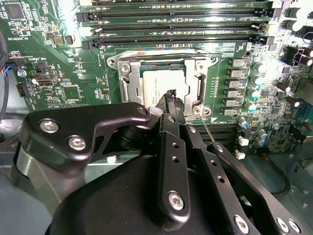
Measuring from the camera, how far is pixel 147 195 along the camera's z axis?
70 mm

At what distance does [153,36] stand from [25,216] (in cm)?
20.3

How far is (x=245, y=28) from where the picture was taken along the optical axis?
0.537 ft

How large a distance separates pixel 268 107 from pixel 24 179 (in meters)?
0.22

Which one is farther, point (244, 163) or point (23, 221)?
point (244, 163)

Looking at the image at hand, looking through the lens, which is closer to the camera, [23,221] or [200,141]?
[200,141]

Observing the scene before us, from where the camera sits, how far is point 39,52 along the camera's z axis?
0.572 ft

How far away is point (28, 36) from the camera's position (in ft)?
0.55

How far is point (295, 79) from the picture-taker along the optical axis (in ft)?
0.63

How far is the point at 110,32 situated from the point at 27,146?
0.417ft

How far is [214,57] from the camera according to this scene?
0.18 metres

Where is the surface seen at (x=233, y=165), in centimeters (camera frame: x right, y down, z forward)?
(4.3, 2.7, 10.6)

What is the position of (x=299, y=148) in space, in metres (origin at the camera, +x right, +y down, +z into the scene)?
(0.164, 0.036, 0.220)

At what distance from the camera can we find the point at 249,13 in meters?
0.16

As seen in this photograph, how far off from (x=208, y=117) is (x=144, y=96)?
0.248ft

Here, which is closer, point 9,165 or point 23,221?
point 23,221

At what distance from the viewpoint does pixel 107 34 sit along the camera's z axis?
0.543ft

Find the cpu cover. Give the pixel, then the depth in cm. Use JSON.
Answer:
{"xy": [196, 65], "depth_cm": 17.7}
